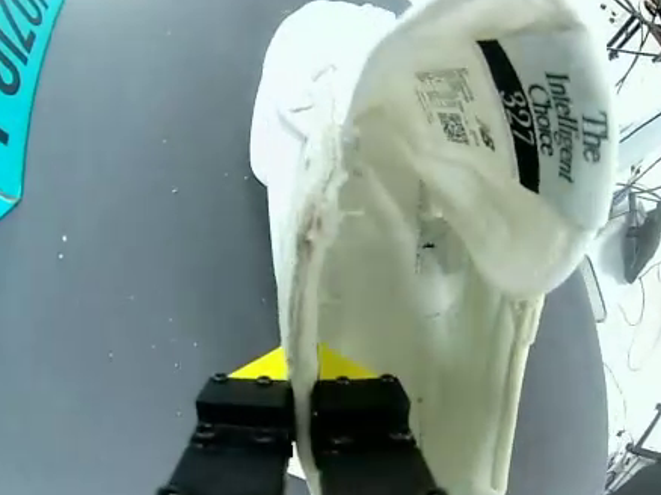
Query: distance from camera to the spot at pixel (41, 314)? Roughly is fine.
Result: 16cm
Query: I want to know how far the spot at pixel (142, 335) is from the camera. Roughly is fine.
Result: 17cm
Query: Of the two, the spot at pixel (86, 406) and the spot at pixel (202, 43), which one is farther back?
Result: the spot at pixel (202, 43)
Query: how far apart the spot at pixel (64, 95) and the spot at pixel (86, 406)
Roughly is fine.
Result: 28cm
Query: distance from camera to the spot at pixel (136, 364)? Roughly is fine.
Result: 16cm
